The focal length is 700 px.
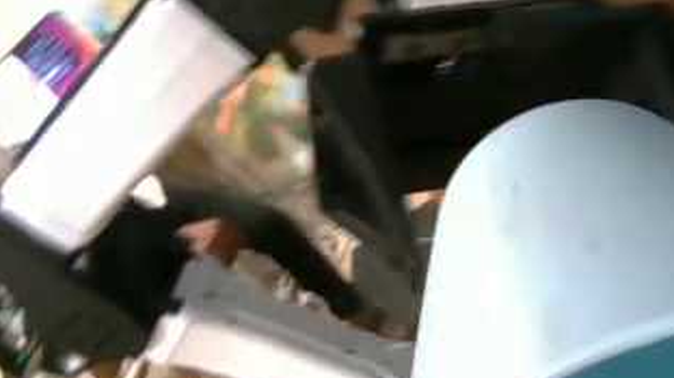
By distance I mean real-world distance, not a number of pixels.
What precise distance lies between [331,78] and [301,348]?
11.76 inches

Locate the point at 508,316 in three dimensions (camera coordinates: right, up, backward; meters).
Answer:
(0.016, -0.012, -0.063)

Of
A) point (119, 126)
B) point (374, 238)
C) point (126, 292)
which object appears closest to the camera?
point (374, 238)

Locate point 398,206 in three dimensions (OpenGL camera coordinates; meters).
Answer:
(0.019, -0.005, -0.207)

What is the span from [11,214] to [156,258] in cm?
9.4

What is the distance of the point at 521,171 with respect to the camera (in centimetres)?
8.9

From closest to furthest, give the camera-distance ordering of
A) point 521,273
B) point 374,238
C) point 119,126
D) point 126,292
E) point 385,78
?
point 521,273 < point 374,238 < point 385,78 < point 119,126 < point 126,292

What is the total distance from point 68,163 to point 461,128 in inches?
9.41

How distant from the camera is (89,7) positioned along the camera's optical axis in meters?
2.573

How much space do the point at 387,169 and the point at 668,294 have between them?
16.1cm

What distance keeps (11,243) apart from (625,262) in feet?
1.379

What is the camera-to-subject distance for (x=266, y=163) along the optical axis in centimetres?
279.9

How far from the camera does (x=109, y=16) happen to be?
101.80 inches

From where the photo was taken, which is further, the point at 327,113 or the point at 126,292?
the point at 126,292

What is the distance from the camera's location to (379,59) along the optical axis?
0.256 meters

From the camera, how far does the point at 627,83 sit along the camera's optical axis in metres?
0.251

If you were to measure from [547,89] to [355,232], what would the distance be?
92 millimetres

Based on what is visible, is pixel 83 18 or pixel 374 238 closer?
pixel 374 238

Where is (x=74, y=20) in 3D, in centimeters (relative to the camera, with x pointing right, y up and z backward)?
(-93.0, 60.5, -258.9)

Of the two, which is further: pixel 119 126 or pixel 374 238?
pixel 119 126

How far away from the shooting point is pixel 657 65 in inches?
9.11

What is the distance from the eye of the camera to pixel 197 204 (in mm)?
1865

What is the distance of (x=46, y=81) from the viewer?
244.9 centimetres
